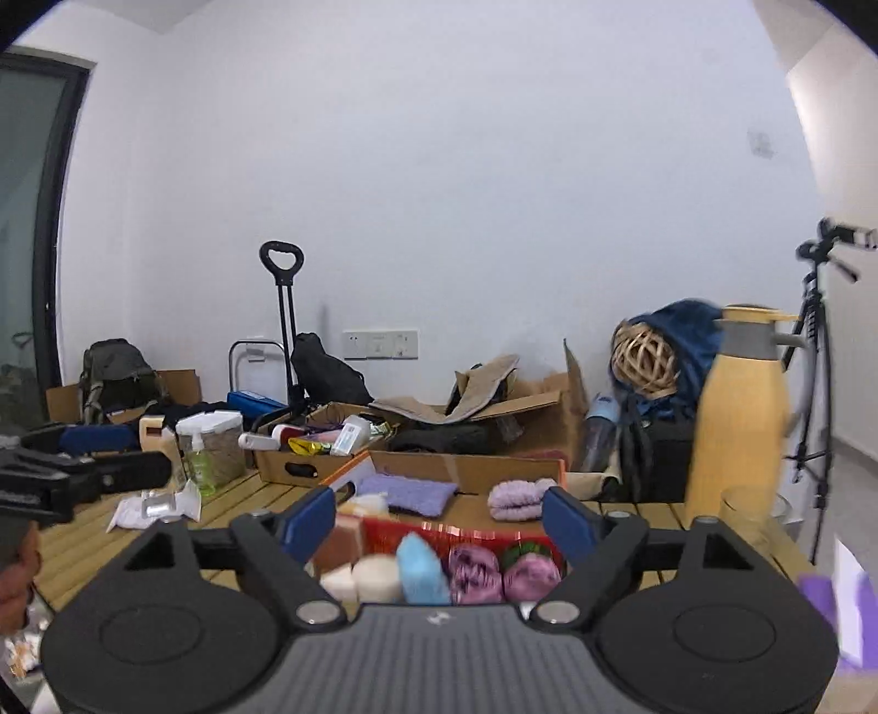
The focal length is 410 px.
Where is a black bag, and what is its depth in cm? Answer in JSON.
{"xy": [327, 380], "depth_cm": 106.0}
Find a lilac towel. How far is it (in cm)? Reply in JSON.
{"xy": [410, 494], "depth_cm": 59.6}
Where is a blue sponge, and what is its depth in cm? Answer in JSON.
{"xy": [425, 586], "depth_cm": 34.5}
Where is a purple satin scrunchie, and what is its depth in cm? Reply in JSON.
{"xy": [535, 576], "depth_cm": 35.3}
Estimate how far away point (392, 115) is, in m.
1.09
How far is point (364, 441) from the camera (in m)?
0.70
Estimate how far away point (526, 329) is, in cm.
112.4
